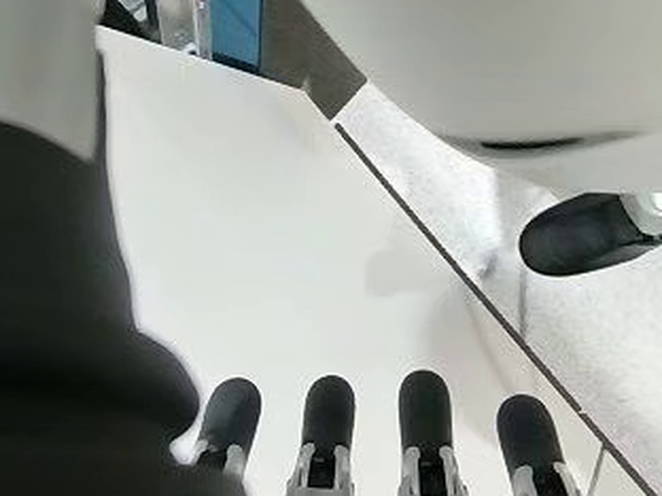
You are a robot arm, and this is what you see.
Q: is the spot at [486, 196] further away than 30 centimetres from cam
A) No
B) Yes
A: B
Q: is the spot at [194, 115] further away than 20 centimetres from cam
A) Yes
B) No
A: A
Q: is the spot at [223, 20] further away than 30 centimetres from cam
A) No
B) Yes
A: B
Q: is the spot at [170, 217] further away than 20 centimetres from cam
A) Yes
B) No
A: A
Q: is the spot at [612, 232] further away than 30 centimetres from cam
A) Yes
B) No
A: A
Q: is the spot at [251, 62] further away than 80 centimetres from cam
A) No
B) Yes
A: A
